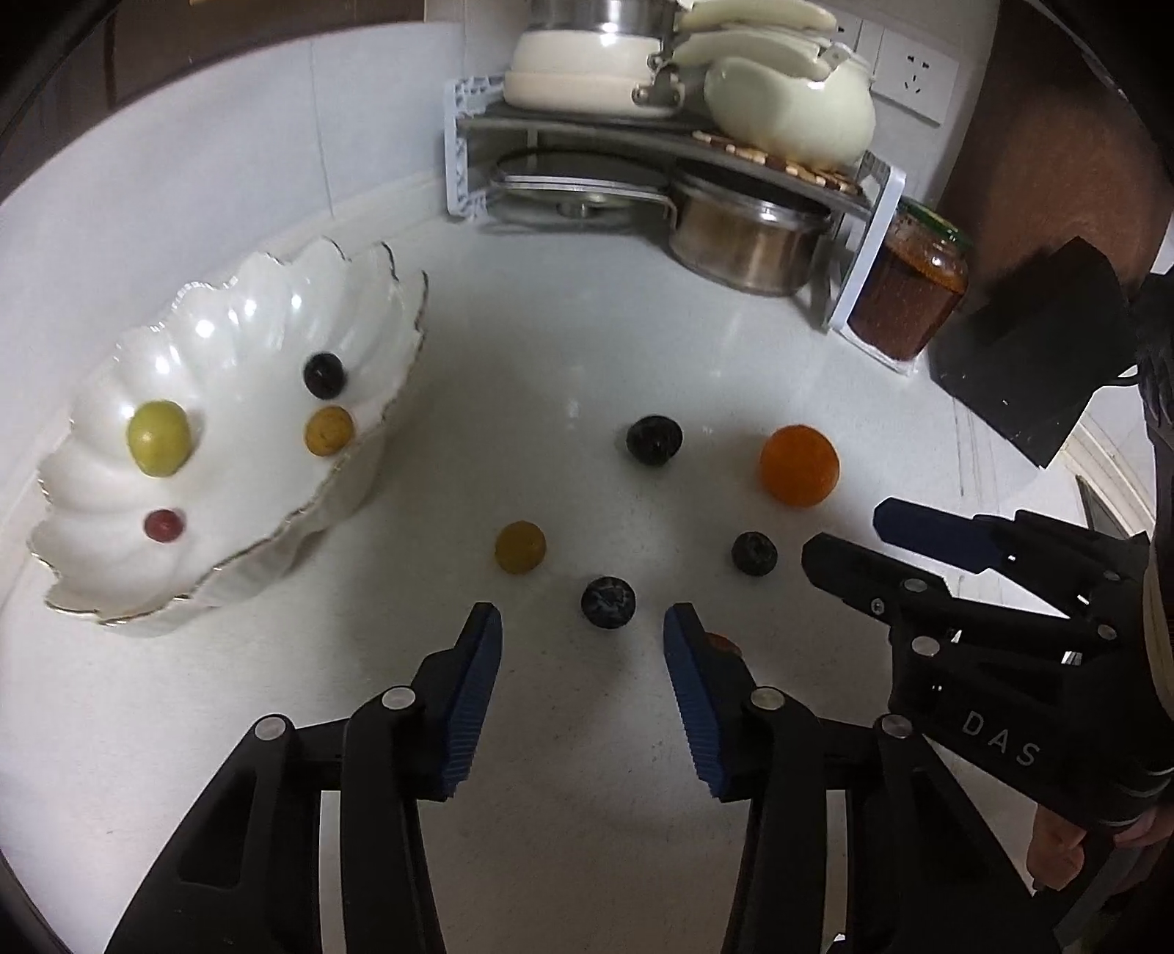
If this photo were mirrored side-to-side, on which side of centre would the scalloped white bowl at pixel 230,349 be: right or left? right
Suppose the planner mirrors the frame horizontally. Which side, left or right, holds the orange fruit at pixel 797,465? left
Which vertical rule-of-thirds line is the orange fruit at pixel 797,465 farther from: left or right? left
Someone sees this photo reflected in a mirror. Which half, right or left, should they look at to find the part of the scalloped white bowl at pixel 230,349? right
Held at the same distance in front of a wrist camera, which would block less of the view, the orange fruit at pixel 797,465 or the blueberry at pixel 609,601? the blueberry
